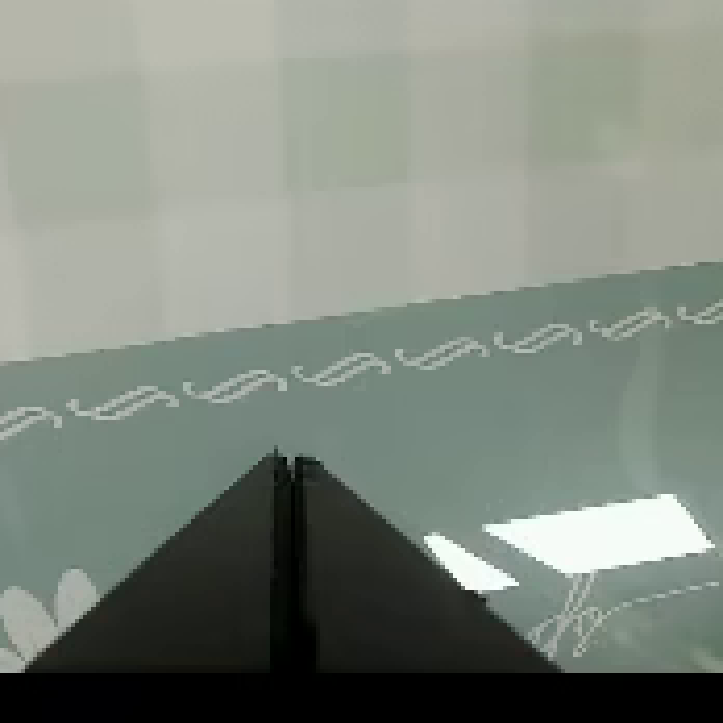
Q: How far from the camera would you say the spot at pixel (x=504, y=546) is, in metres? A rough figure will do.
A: Close to 0.37 metres.
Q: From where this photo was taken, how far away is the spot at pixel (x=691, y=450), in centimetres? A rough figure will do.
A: It's about 38 centimetres away.
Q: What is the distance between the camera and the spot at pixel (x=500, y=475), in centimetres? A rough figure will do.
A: About 36 centimetres from the camera.
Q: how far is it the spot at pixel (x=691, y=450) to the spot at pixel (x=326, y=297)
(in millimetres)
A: Just about 159 millimetres.
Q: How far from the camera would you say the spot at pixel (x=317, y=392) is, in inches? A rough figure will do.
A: It's about 13 inches away.
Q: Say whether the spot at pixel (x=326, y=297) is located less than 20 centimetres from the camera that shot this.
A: No
